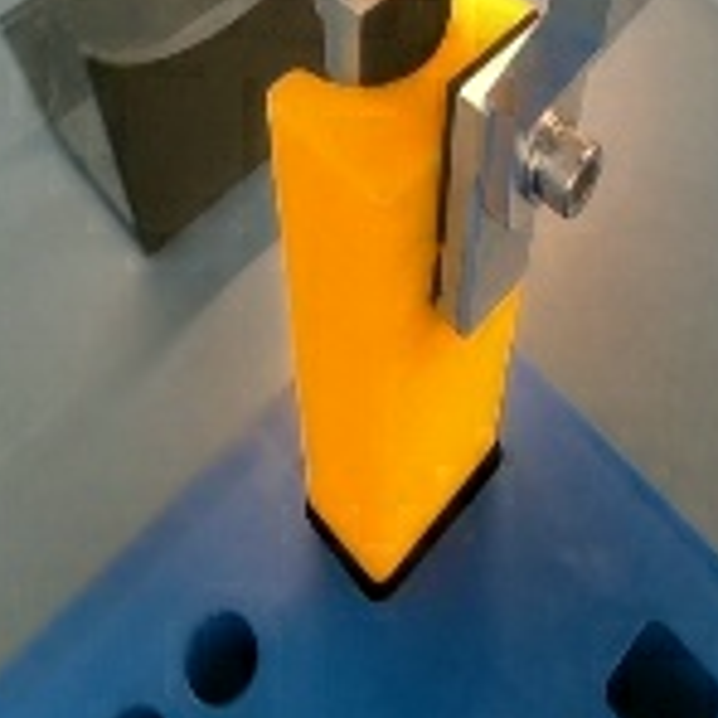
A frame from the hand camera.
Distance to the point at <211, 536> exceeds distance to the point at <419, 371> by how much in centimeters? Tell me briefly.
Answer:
That's about 5.2 cm.
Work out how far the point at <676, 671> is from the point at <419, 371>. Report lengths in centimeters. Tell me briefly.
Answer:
Estimated: 9.9 cm.
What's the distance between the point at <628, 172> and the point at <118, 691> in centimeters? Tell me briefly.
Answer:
My estimate is 25.8 cm.
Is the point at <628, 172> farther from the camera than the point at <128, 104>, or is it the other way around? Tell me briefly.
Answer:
The point at <628, 172> is the farther one.
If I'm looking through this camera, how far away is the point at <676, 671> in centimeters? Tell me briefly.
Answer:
It's about 19.1 cm away.
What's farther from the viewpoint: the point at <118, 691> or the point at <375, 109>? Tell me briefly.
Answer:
It would be the point at <118, 691>.
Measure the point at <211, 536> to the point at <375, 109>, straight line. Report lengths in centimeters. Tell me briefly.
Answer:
Looks like 11.1 cm.
